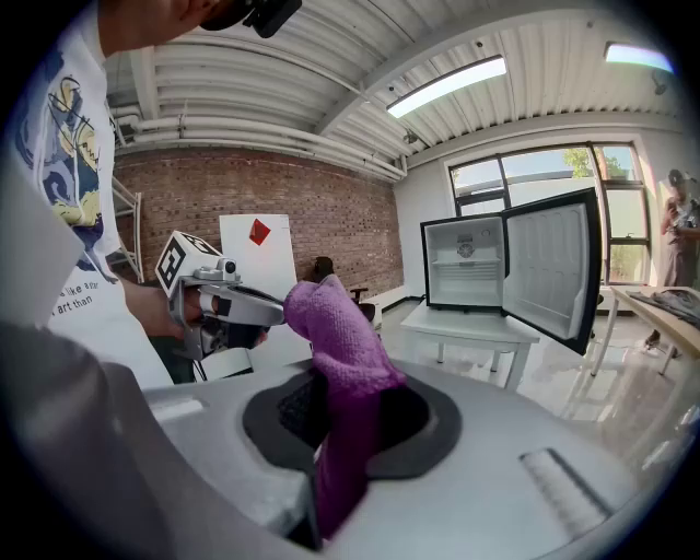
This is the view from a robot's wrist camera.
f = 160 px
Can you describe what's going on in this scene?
A person in a printed white shirt is using a hand-held gripper device, while the gripper in the foreground holds something soft and purple. Behind them is a bright room with a brick wall, large windows and a small open fridge on a white table. Another person stands off to the right near a wooden table.

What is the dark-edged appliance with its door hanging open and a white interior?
It is a small refrigerator.

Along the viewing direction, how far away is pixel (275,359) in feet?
about 4 ft

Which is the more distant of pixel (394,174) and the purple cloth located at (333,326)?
pixel (394,174)

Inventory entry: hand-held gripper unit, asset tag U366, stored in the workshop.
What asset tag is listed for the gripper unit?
Asset tag U366

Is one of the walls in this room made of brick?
Yes, there is a brick wall at the back of the room.

